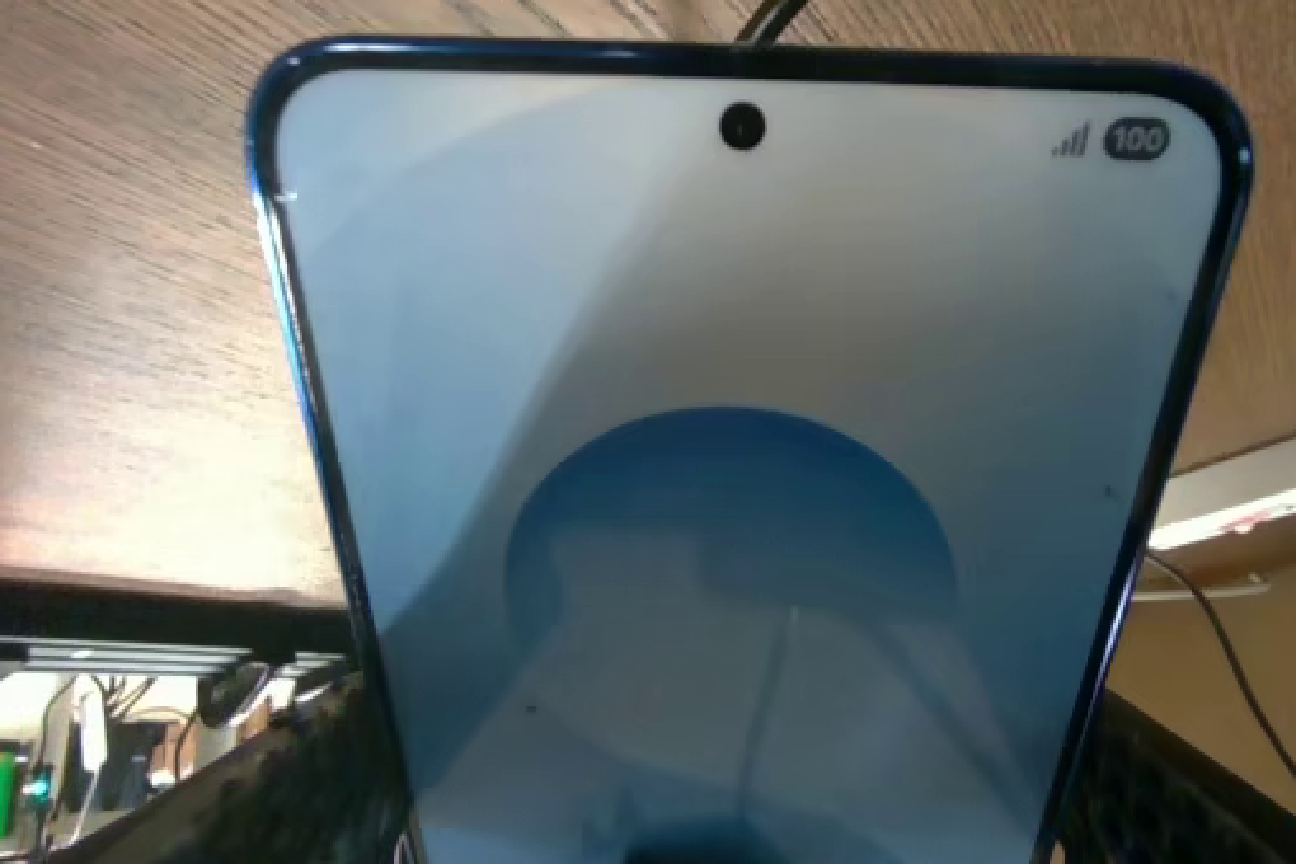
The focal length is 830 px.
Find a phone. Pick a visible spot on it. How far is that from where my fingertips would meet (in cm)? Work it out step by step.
Where the fingertips would meet: pixel (737, 726), depth: about 9.5 cm
Phone: pixel (748, 313), depth: about 6.6 cm
Ahead = object depth - fingertip depth = 6.6 - 9.5 = -2.9 cm
Right of the fingertips: about 0.1 cm
Down from the fingertips: about -4.3 cm
Distance = sqrt(ahead^2 + right^2 + down^2) = sqrt((-2.9)^2 + 0.1^2 + (-4.3)^2) = 5.2 cm
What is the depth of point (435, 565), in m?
0.08
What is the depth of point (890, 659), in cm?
8.0
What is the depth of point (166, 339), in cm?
19.7
